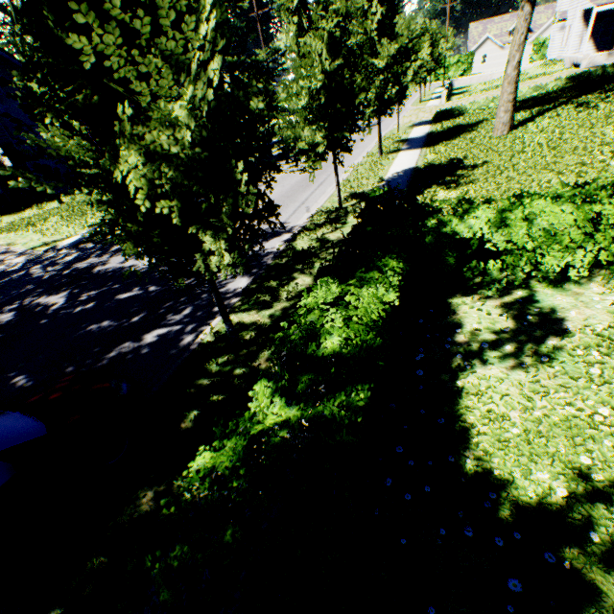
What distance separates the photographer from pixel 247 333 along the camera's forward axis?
21.3 feet

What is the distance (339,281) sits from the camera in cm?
432

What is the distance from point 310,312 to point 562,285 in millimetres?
4848

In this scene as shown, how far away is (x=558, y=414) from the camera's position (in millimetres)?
3732

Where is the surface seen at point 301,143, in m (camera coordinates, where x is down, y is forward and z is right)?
(-5.01, 9.40, -0.16)

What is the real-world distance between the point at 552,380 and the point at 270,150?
187 inches

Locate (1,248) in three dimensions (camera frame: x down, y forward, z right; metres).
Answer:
(-2.86, 15.14, -15.07)

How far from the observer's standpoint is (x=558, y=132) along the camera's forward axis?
12.7 metres

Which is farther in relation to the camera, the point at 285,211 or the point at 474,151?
the point at 474,151

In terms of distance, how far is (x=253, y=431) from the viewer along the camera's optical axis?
264 centimetres

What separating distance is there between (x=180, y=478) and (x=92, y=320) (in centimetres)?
619

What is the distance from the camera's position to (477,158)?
515 inches

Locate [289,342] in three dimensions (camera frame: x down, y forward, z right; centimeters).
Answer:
(41, 357, -21)

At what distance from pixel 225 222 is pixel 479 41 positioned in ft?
267

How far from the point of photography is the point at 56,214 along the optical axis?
739 inches

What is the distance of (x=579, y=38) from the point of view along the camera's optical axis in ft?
96.7

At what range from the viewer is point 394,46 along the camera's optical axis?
13.9 m

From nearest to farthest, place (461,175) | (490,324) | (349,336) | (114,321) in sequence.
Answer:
1. (349,336)
2. (490,324)
3. (114,321)
4. (461,175)

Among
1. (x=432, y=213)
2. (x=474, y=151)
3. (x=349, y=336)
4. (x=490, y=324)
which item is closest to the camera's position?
(x=349, y=336)

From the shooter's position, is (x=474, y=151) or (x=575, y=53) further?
(x=575, y=53)

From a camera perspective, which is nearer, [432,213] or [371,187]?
[432,213]

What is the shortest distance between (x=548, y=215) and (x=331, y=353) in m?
4.65

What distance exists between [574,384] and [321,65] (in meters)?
8.99
